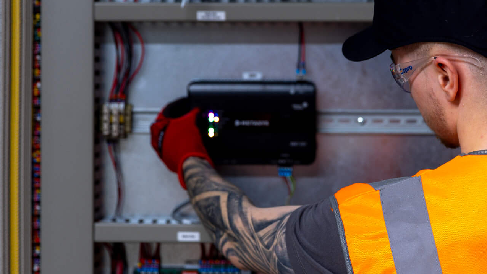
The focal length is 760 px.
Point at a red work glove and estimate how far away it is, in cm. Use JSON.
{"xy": [177, 136], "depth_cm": 112.0}
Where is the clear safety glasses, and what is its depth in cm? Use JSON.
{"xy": [421, 64], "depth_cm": 81.5}
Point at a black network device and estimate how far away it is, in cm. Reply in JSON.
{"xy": [256, 121], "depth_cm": 117.2}
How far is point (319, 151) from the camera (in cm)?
121.6
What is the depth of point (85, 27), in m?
1.118
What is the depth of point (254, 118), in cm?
117.2
